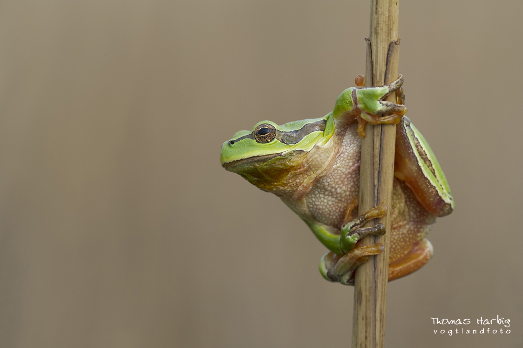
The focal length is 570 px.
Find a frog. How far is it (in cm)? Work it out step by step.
Position in the image: (334, 180)
Edge pixels: (239, 131), (433, 224)
Apparent span = sqrt((433 - 239)^2 + (224 - 131)^2) = 215 px
Real span: about 3.8 cm
Distance from the camera = focal length * real span / apparent span = 570 * 3.8 / 215 = 10.1 cm
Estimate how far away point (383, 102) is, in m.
0.090
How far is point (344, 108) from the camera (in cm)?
9.5
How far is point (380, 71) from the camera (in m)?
0.091
